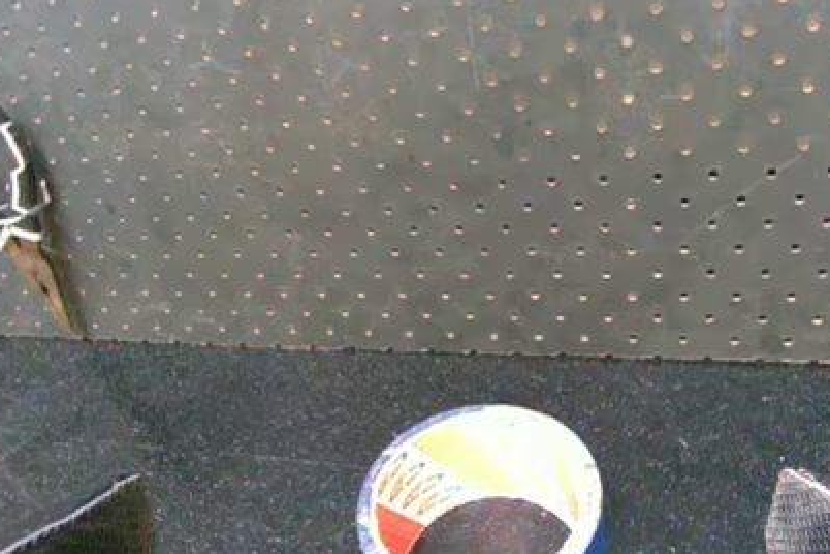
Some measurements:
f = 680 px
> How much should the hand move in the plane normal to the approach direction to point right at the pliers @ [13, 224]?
289mm to the left / 99mm down.
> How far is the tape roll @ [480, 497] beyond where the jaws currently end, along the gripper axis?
140mm.
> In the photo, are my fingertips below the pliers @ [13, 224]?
Yes.
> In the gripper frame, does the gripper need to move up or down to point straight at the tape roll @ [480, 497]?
Down.
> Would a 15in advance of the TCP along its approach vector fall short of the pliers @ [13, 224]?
No.
